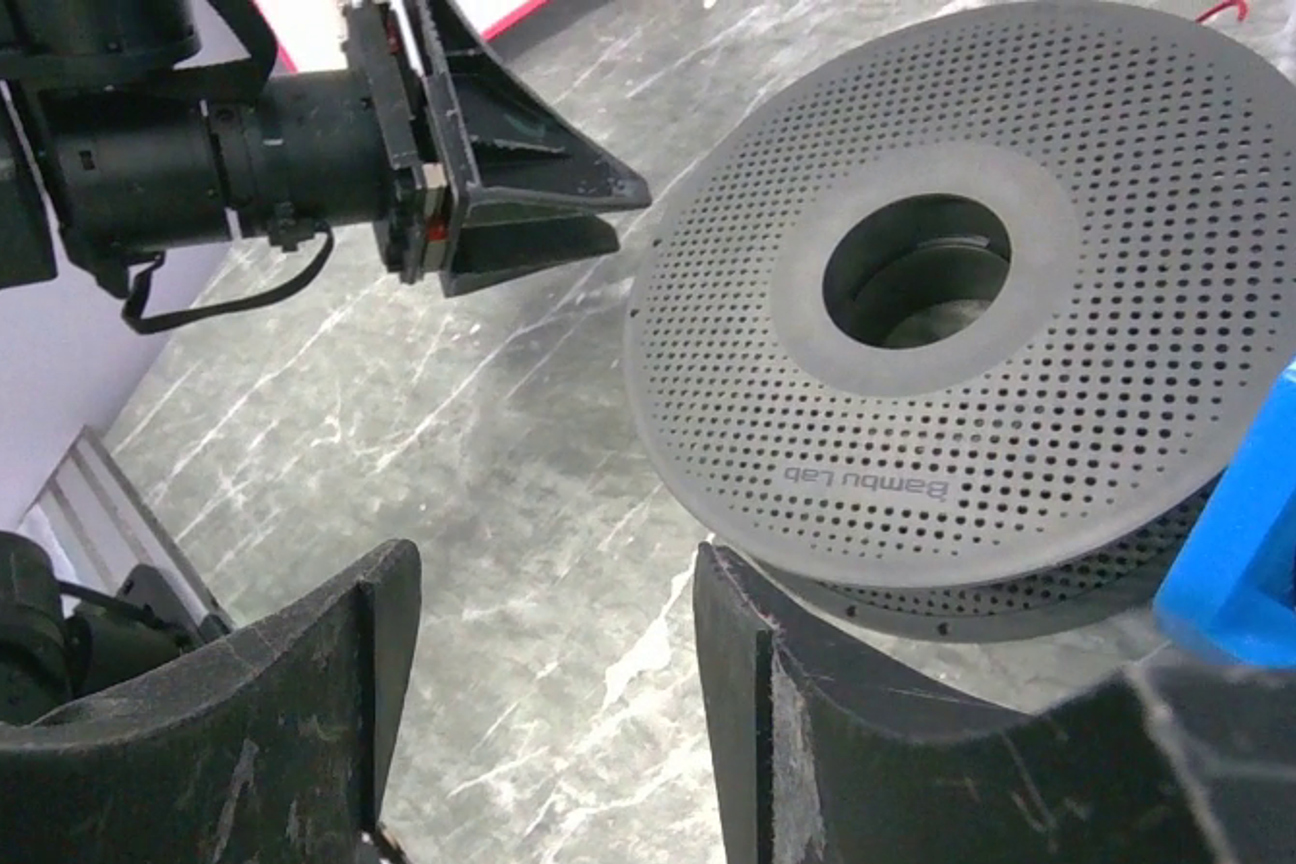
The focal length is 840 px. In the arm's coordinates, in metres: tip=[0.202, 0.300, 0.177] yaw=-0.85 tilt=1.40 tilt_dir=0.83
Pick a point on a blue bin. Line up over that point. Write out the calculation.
Blue bin: pixel (1225, 604)
Spot straight below the gripper: (767, 686)
Error right in the image ~ 0.105 m
Error up in the image ~ 0.005 m
Image right, in the arm's axes = (cos(yaw), sin(yaw)) = (cos(-0.85), sin(-0.85)) = (0.660, -0.751)
Image up, in the arm's axes = (-sin(yaw), cos(yaw)) = (0.751, 0.660)
Move = error right * image right + error up * image up = 0.105 * (0.660, -0.751) + 0.005 * (0.751, 0.660) = (0.073, -0.076) m
New position = tip + move = (0.202, 0.300) + (0.073, -0.076) = (0.275, 0.224) m
Distance to move = sqrt(0.073**2 + (-0.076)**2) = 0.105 m
Lined up before the move (within 0.02 m)? 0.105 >= 0.02, so no
